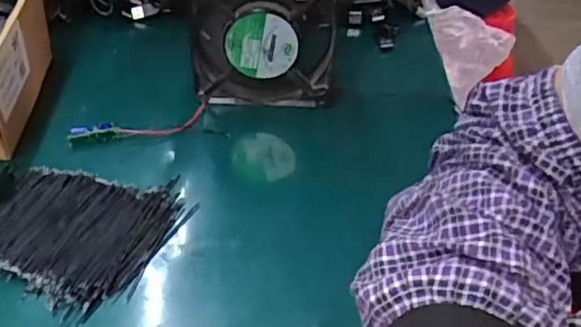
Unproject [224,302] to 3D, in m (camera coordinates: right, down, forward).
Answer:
(-0.043, 0.089, 0.371)

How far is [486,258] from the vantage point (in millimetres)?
307

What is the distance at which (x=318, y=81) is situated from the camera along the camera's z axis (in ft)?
1.703

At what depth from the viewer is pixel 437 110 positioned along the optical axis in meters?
0.562

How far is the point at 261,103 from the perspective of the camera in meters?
0.532

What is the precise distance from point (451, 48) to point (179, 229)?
62.8cm

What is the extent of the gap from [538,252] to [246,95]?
11.39 inches

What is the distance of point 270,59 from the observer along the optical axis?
0.499 m

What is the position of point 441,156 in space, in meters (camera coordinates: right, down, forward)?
(0.098, -0.003, 0.402)

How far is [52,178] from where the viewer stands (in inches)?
17.35

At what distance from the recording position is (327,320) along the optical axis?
1.204ft

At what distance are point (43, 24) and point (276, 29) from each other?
22.6 centimetres

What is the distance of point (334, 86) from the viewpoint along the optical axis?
0.533 metres

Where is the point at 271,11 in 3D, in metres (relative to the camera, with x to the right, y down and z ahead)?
(-0.017, -0.117, 0.474)

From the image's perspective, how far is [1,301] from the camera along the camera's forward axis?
36.5cm

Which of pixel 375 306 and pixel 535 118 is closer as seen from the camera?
pixel 375 306

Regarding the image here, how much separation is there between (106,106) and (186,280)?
0.370m

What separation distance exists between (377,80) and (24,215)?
0.322m

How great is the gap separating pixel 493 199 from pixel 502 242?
1.41 inches
